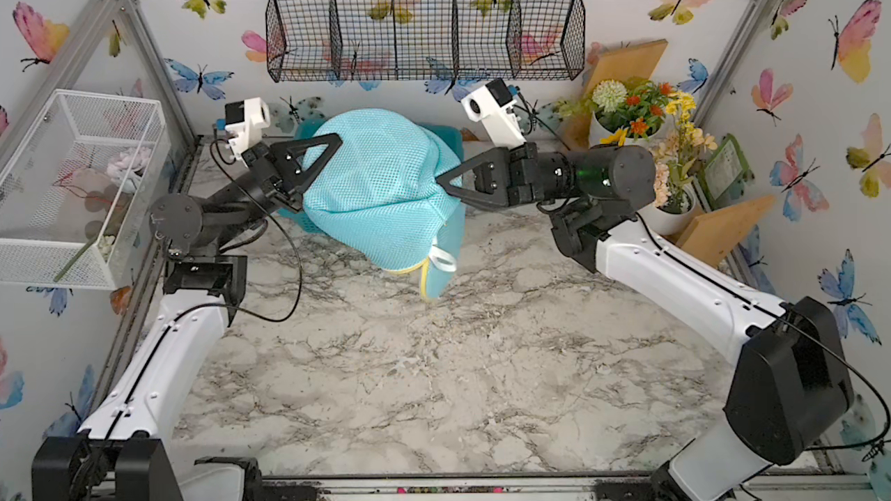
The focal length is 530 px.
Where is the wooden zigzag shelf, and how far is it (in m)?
(637, 63), 0.999 m
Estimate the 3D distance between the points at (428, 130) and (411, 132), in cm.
2.4
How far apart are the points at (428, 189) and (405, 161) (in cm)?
5.0
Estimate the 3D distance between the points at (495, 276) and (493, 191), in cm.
47.7
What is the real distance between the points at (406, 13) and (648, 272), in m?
0.657
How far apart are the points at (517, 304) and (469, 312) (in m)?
0.093
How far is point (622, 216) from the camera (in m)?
0.553
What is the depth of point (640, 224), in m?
0.595
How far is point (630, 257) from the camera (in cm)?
56.2
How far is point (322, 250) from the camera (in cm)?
104.3
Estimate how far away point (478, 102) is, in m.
0.583
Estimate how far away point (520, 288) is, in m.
0.992
